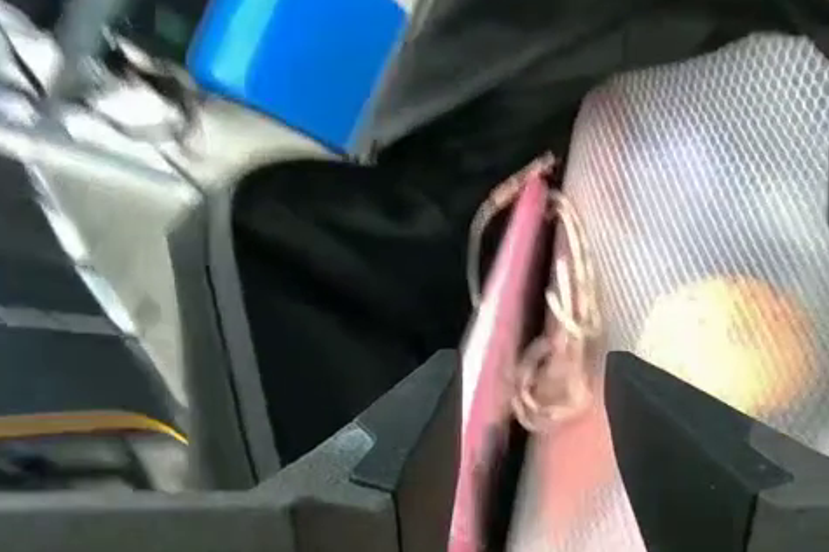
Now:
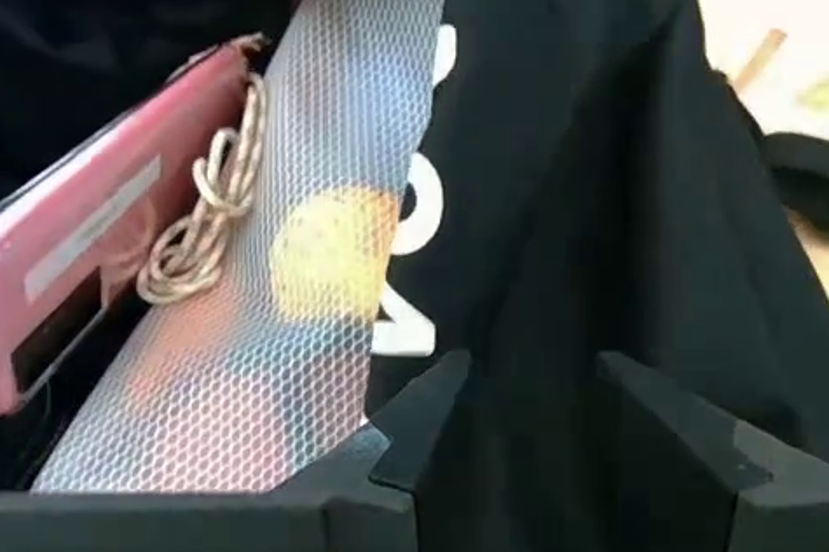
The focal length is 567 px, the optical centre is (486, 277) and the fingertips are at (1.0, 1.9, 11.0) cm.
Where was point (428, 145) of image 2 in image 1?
out of view
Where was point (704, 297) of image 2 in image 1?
out of view
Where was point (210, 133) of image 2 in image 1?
[542, 262]
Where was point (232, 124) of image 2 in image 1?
[555, 247]
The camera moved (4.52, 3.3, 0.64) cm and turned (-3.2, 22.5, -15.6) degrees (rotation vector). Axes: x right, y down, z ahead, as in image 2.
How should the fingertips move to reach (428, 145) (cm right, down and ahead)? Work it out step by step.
In image 1: out of view, so can't triangulate
Depth by eye ≈ 12.5 cm
Right of the camera = (x - centre x) × depth / focal length = (428 - 486) × 12.5 / 567 = -1.3 cm
Down from the camera = (y - centre y) × depth / focal length = (145 - 277) × 12.5 / 567 = -2.9 cm
From the fingertips = (right, down, depth) - fingertips = (-1.3, -2.9, 12.5) - (1.0, 1.9, 11.0) = (-2.3, -4.8, 1.5) cm
Is that point where the fingertips would close? no
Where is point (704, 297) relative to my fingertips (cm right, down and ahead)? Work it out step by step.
In image 1: out of view, so can't triangulate
Depth by eye ≈ 14.5 cm
Right of the camera = (x - centre x) × depth / focal length = (704 - 486) × 14.5 / 567 = 5.6 cm
Down from the camera = (y - centre y) × depth / focal length = (297 - 277) × 14.5 / 567 = 0.5 cm
From the fingertips = (right, down, depth) - fingertips = (5.6, 0.5, 14.5) - (1.0, 1.9, 11.0) = (4.6, -1.4, 3.5) cm
Is that point where the fingertips would close? no
